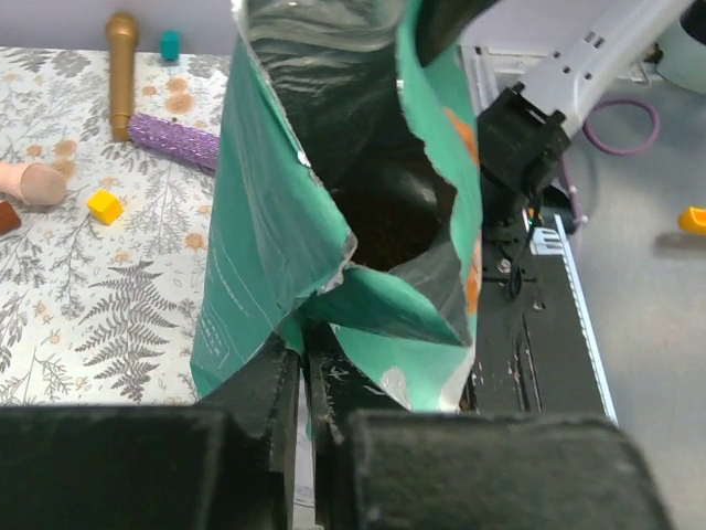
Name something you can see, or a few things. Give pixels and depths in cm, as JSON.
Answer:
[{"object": "pouch", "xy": [282, 221], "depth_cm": 10.9}, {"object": "purple roll", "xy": [174, 142], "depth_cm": 56.3}]

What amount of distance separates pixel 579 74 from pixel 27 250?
0.584 m

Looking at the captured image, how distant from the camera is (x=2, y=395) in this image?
41.4cm

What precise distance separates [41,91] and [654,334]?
0.822 metres

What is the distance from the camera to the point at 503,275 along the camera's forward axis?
52.1 centimetres

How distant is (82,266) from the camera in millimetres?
494

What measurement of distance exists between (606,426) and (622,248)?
601 millimetres

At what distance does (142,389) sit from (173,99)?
40.9 cm

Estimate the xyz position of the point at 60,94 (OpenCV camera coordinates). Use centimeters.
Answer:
(-41.3, -24.1, 63.2)

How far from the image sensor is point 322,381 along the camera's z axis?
0.093m

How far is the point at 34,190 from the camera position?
501 mm

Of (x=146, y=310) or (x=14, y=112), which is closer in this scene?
(x=146, y=310)

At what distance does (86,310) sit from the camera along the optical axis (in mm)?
466

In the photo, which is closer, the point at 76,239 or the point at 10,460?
the point at 10,460

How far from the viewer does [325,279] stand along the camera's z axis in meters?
0.103

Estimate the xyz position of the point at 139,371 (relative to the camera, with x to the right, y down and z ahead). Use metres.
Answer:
(-0.206, 0.103, 0.439)

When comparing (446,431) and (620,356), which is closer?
(446,431)

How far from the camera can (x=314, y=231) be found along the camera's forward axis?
4.01 inches
